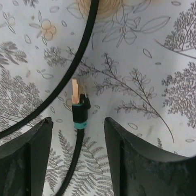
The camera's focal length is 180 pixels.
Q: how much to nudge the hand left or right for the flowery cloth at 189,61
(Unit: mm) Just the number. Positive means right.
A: 81
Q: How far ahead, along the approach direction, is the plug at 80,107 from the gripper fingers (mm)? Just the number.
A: 6
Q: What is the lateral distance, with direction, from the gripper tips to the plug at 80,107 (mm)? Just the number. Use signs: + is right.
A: 2
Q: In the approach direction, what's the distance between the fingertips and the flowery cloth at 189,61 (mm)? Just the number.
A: 20
